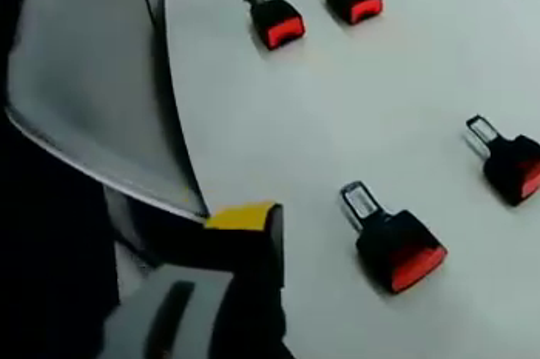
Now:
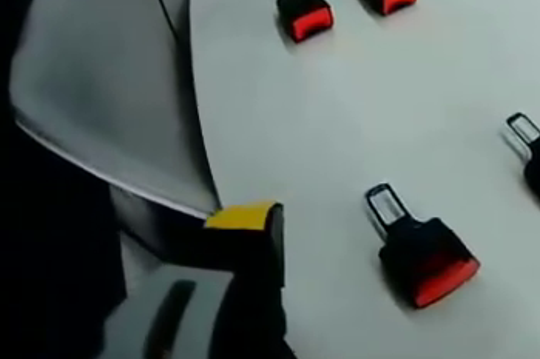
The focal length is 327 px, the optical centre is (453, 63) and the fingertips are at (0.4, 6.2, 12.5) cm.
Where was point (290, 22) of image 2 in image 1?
[265, 30]
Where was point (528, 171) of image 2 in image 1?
[487, 168]
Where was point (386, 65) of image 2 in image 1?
[354, 72]
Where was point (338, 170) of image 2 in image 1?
[312, 170]
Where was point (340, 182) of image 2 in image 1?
[316, 181]
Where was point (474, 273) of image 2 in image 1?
[442, 260]
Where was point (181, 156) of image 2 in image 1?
[164, 156]
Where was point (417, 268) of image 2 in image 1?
[390, 256]
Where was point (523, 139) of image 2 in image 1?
[482, 139]
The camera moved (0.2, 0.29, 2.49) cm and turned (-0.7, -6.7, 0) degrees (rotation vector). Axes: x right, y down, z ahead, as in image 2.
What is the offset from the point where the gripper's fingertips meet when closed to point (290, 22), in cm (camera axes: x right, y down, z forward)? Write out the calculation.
Same point in image 1: (265, 30)
Lens distortion: too large to triangulate
Depth ≈ 30.4 cm
Right of the camera ≈ -16.7 cm
Down from the camera ≈ -4.3 cm
Offset = (right, down, depth) - fingertips = (-16.7, -4.3, 30.4) - (0.4, 6.2, 12.5) = (-17.1, -10.5, 17.9) cm
Would the fingertips close on that exact spot? no
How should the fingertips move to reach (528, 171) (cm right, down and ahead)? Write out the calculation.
Same point in image 1: (487, 168)
Lens distortion: small
With the camera's turn undone = (487, 168) rotated by (0.7, 6.7, 0) degrees = (526, 166)
Shift in y = 166 - 171 = -5 px, too small to triangulate
Depth ≈ 23.4 cm
Right of the camera ≈ 5.6 cm
Down from the camera ≈ 8.2 cm
Offset = (right, down, depth) - fingertips = (5.6, 8.2, 23.4) - (0.4, 6.2, 12.5) = (5.2, 2.0, 10.9) cm
Would the fingertips close on that exact spot? no
